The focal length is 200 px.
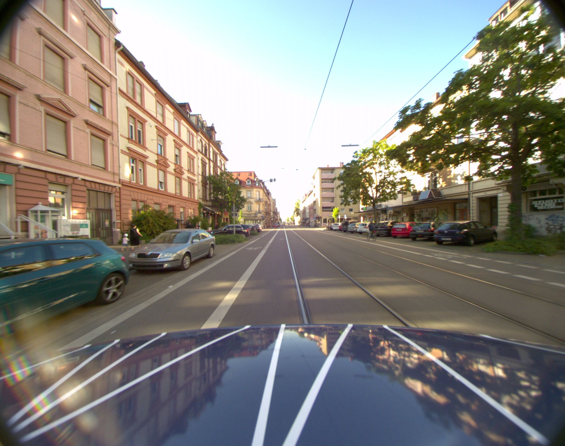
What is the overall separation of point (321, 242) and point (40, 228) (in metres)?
16.4

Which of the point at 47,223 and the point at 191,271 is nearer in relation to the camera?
the point at 191,271

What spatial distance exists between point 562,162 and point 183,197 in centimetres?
3084

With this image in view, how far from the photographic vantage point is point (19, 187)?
9349mm

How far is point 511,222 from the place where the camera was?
920cm

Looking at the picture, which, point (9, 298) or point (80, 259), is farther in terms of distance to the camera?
point (80, 259)

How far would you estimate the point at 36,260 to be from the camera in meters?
3.12

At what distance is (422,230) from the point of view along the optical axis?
14.5m

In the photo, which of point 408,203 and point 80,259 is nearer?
point 80,259

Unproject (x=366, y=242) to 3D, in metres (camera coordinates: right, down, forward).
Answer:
(6.87, 1.40, 16.35)

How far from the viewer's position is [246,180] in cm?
5965

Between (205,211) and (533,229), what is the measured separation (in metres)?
32.2

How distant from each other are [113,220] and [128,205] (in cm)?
178

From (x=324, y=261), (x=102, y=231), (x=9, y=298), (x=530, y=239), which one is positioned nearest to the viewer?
(x=9, y=298)

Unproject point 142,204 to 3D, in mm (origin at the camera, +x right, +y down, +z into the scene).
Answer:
(-12619, -1833, 17781)

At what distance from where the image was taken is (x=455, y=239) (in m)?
11.3

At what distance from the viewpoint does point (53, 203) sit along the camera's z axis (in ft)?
39.7

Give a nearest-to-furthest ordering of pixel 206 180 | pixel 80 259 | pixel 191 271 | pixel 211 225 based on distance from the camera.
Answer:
pixel 80 259, pixel 191 271, pixel 211 225, pixel 206 180

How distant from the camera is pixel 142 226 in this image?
1599 centimetres

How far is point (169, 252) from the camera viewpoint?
22.1 feet

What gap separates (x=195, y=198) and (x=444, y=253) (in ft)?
91.0

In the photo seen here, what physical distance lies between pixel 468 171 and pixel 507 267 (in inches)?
647

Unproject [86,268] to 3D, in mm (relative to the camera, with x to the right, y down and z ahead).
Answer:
(-3703, 815, 3734)
